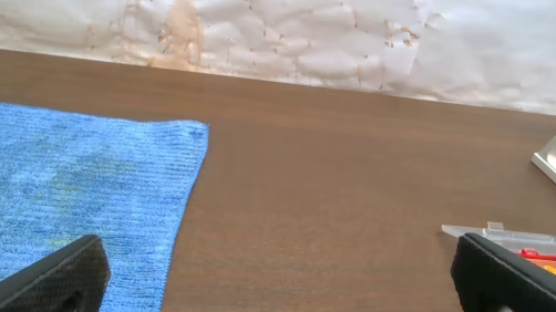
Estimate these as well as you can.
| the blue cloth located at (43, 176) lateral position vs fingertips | Left 23.0 cm. |
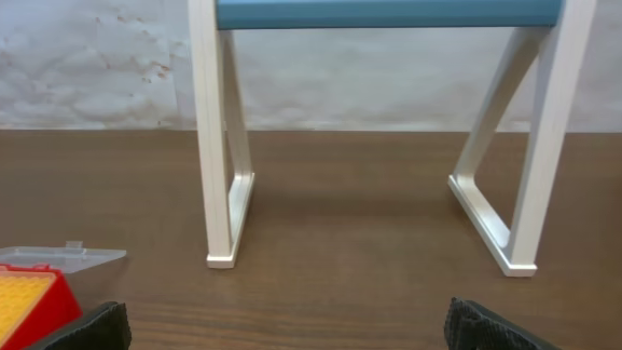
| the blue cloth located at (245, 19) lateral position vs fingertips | Left 3.8 cm. |
